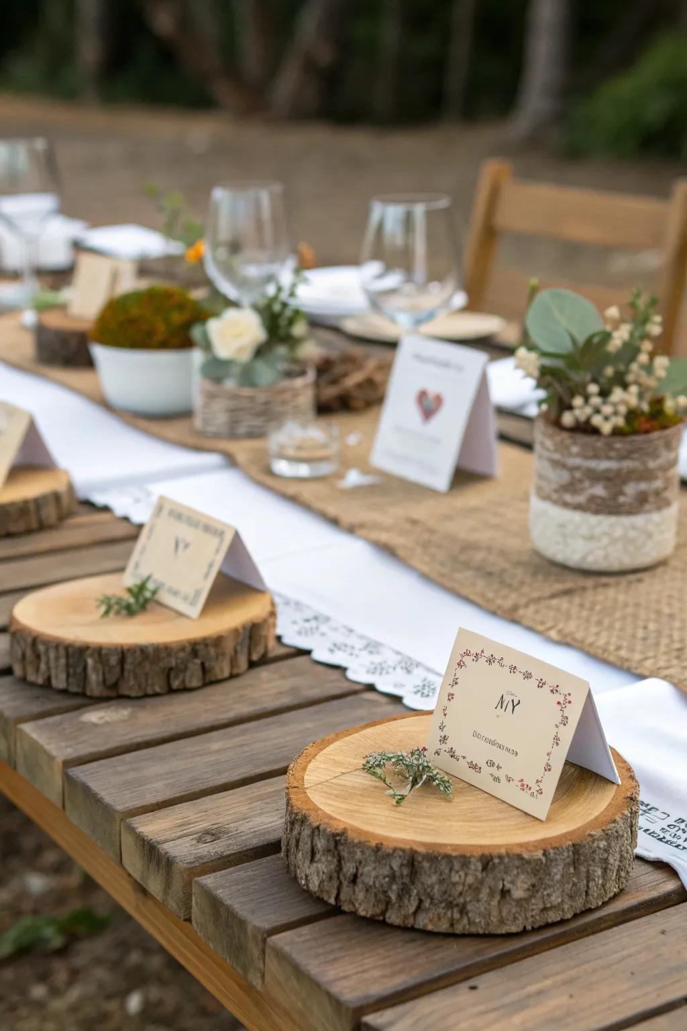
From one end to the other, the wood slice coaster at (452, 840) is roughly 0.20 m.
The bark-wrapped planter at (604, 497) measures 0.11 m across.
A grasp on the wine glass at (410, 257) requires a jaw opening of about 0.09 m.
